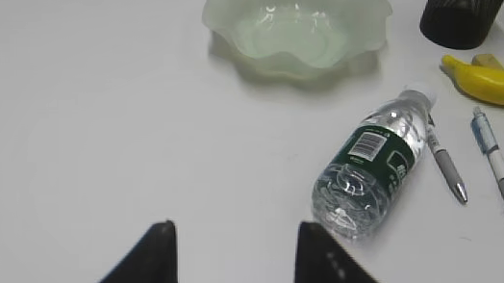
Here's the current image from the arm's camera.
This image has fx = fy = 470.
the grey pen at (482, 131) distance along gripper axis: 33.5 cm.
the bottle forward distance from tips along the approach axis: 22.4 cm.
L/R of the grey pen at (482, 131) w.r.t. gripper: Right.
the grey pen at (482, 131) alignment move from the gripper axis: Right 24.7 cm / down 9.8 cm.
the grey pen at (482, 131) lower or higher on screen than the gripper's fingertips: Higher.
